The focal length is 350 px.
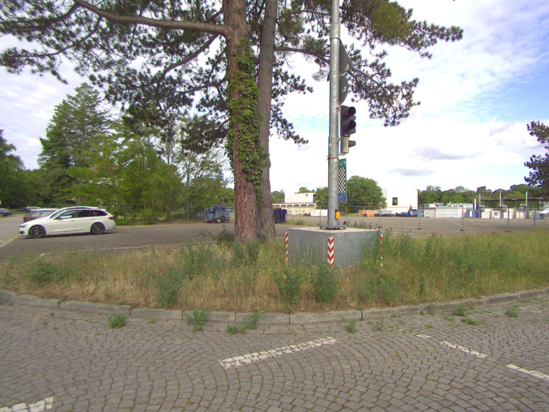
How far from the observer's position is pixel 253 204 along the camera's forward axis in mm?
9643

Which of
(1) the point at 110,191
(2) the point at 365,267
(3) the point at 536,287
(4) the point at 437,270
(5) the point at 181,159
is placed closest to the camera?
(2) the point at 365,267

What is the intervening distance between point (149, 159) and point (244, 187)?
20.6 metres

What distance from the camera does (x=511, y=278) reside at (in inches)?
279

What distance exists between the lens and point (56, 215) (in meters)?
18.3

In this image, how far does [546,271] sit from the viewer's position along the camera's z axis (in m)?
7.98

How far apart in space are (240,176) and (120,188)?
20.7 meters

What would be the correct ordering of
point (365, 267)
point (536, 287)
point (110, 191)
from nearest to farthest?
point (365, 267)
point (536, 287)
point (110, 191)

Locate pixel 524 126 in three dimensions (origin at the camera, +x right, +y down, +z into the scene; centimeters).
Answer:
(2688, -819, 3810)

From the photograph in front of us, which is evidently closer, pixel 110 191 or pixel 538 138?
pixel 110 191

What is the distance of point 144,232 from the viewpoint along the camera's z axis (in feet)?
61.4

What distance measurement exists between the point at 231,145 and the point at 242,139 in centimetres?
35

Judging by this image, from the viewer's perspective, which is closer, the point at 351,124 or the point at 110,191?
the point at 351,124

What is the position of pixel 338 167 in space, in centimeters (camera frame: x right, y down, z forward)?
(131, -77, 726)

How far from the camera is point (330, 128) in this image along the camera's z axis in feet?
23.7

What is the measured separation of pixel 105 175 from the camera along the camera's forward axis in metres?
29.2

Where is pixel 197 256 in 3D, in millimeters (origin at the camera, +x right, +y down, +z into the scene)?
(-1379, 860, 6244)

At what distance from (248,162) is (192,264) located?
3586 mm

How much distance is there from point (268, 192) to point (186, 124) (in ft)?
17.6

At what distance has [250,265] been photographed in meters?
7.16

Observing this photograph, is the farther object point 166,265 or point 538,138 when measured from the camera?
point 538,138

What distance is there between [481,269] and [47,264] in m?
8.53

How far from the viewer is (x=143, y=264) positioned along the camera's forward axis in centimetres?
727
